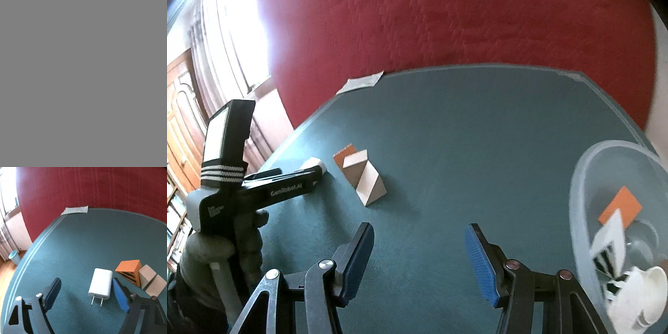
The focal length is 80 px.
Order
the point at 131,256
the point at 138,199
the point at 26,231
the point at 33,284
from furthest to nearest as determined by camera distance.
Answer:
the point at 26,231, the point at 138,199, the point at 131,256, the point at 33,284

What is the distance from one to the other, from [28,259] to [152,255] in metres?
0.357

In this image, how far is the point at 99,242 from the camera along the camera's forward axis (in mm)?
211

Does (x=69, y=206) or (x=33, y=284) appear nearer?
(x=33, y=284)

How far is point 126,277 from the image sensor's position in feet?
0.410

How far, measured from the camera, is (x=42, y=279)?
14.8 centimetres

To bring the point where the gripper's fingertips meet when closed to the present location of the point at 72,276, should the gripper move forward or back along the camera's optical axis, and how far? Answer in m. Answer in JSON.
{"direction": "forward", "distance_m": 0.022}

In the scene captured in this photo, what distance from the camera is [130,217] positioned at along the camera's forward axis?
33.4cm

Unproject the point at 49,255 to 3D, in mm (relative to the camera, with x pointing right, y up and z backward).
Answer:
(-90, -12, -198)

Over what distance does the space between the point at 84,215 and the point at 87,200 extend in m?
0.158

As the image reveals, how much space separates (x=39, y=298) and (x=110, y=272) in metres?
0.105

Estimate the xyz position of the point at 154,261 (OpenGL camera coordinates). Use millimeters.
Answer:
(186, -23, -145)

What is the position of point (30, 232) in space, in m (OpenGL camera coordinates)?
(-0.516, 0.192, -0.644)

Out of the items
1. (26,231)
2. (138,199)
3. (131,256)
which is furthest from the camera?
(26,231)

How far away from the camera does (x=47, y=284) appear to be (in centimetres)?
13.9

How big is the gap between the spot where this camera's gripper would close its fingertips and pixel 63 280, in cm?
5.0

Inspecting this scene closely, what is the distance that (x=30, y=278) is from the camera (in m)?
0.151

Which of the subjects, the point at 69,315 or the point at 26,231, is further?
the point at 26,231

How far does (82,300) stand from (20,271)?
188mm

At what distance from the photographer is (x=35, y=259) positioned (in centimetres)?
19.6

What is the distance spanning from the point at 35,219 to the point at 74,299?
68.7 centimetres

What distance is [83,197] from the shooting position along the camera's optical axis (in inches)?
16.64

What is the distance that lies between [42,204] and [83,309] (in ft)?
2.148

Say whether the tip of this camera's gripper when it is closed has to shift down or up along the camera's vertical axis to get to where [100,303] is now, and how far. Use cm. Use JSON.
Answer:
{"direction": "down", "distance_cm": 3.8}

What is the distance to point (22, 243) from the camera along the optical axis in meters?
1.181

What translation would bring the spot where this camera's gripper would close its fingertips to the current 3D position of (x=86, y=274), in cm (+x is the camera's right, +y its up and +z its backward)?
(-0.1, 0.0, -2.1)
